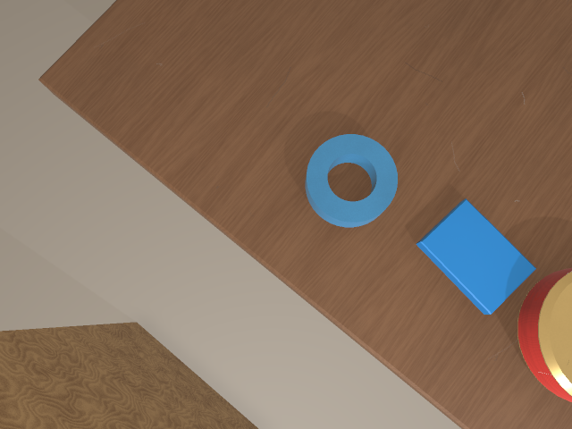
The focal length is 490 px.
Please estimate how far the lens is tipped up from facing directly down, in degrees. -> 11
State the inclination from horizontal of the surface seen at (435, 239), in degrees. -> 0
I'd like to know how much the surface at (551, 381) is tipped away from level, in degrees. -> 89
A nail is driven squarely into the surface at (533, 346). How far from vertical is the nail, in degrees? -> 90
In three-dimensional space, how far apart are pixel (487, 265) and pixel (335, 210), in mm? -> 103
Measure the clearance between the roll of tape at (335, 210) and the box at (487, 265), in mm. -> 30
